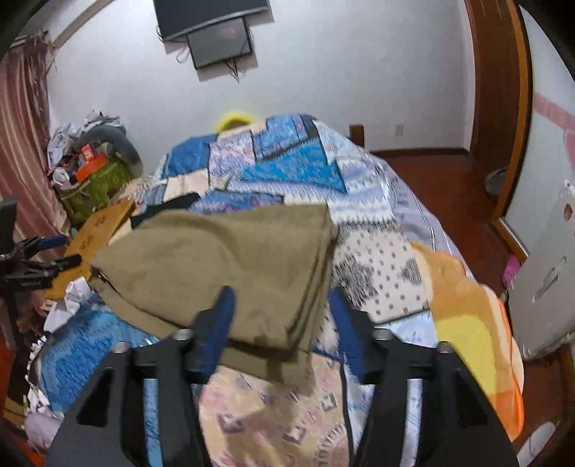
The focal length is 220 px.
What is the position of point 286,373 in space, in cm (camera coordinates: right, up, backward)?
(0.4, -11.7, -16.8)

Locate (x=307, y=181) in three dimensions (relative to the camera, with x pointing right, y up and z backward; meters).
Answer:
(0.059, 0.126, -0.483)

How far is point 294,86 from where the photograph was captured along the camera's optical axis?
1.268m

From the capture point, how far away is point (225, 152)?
2.471ft

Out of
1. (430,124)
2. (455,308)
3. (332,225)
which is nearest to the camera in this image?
(455,308)

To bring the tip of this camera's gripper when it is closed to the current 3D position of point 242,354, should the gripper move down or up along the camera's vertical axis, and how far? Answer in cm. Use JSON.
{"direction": "down", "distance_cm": 6.4}

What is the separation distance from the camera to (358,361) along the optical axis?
0.067 metres

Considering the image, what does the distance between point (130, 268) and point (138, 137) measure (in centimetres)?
171.3

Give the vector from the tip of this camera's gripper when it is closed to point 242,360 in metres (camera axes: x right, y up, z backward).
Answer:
(-0.034, -0.068, -0.039)

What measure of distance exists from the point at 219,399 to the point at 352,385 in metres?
0.136

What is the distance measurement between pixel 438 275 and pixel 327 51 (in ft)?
5.126

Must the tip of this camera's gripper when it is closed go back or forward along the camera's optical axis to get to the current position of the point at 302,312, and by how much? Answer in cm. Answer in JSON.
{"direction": "forward", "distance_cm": 9.6}

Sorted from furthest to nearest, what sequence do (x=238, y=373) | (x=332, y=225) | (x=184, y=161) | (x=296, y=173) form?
(x=184, y=161) > (x=296, y=173) > (x=332, y=225) > (x=238, y=373)

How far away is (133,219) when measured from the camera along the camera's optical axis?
611mm

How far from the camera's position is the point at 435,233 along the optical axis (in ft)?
1.200

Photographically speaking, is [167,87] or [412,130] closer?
[167,87]

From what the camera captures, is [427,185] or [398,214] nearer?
[398,214]

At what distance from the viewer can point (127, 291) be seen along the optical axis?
0.222 m

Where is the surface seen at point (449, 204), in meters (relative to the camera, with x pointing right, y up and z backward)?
(1.104, 0.223, -1.145)

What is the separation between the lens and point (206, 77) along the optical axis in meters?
1.169

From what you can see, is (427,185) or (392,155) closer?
(427,185)

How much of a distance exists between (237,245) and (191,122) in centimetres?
150.6

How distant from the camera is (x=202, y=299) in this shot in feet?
0.725

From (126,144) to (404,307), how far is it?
75.86 inches

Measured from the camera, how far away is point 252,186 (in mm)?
467

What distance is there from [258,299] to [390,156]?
1885 millimetres

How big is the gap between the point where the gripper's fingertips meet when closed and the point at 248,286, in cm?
12.2
